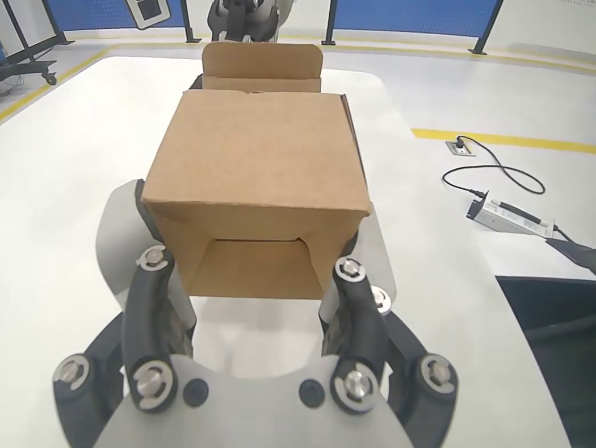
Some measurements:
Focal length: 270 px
How broad is the carton at (x=261, y=153)? In mm, please. No need to be exact. Say it as you would aloud.
Seventy-eight millimetres.
At what distance from the camera does the carton at (x=261, y=153) appear? In mm, please. No need to be exact. Say it as you would aloud.
One hundred five millimetres.
